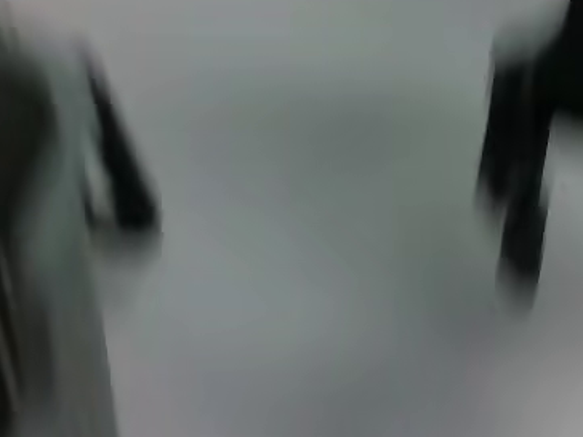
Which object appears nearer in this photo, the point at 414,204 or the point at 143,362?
the point at 143,362

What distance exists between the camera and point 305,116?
1.954 ft

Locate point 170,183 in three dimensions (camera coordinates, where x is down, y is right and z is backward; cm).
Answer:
(-2.0, -6.9, -55.4)

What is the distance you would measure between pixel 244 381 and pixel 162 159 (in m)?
0.17

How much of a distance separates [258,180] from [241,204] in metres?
0.02

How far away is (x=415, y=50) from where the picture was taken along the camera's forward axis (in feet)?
2.12

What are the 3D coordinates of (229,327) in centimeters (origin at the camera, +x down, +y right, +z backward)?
(5.4, -3.0, -48.0)

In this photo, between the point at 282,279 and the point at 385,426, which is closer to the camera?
the point at 385,426

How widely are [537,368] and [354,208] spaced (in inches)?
5.25

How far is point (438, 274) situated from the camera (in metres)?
0.51

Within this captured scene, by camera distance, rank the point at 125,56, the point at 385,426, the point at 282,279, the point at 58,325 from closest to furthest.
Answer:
the point at 58,325 → the point at 385,426 → the point at 282,279 → the point at 125,56

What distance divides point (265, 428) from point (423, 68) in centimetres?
28.7

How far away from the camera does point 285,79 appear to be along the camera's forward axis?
622mm

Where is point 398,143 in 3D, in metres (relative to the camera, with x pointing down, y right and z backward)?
(-0.045, 0.063, -0.579)

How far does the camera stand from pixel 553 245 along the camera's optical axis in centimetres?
52.2

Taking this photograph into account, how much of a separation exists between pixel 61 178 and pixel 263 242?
0.26 m

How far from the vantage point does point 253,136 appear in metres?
0.58

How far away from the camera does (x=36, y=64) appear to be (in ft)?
1.00

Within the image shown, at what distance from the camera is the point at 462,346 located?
0.47 meters

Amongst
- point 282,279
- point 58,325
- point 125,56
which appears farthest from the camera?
point 125,56

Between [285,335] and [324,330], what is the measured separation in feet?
0.06

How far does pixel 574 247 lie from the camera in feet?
1.71

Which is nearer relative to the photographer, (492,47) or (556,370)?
(556,370)
